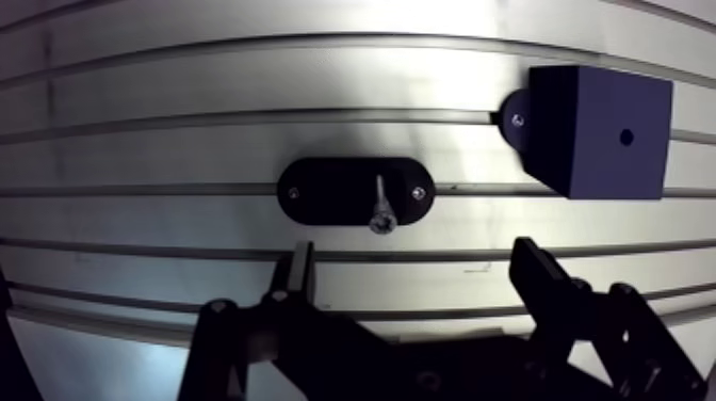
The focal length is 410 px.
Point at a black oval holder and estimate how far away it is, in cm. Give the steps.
Pixel: (319, 192)
Opposite edges: (276, 195), (436, 195)
Apparent size = 436 - 276 = 160 px
True size: about 10.4 cm
Depth = focal length * true size / apparent size = 410 * 10.4 / 160 = 26.6 cm
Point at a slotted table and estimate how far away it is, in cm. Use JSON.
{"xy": [160, 95], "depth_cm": 26.2}
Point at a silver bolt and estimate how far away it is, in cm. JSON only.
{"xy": [380, 206], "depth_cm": 23.3}
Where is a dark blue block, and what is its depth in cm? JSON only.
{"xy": [597, 116], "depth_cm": 18.8}
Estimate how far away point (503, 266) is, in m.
0.290
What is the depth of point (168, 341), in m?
0.309
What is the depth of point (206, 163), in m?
0.275
